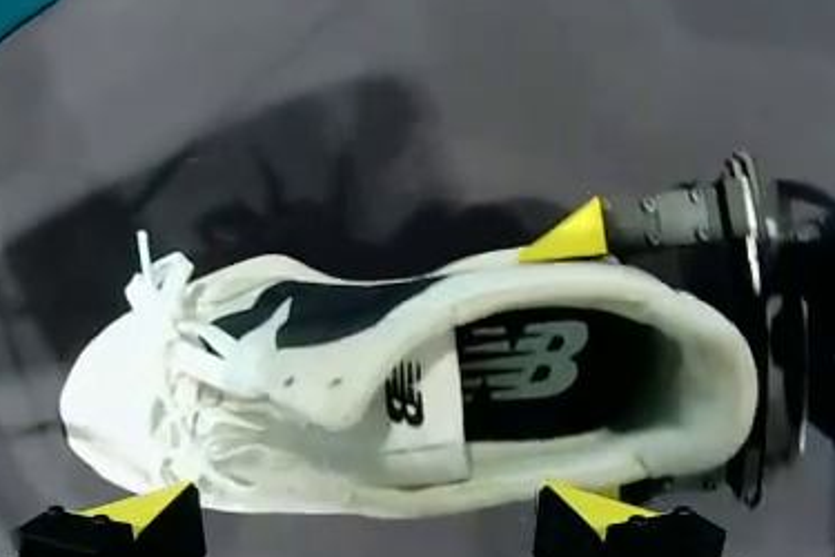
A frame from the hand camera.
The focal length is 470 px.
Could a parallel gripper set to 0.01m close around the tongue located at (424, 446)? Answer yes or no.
No
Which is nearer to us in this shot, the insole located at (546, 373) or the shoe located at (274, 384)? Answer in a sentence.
The shoe is nearer the lens.
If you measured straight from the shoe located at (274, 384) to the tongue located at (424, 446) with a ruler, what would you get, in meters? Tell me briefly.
~0.047m
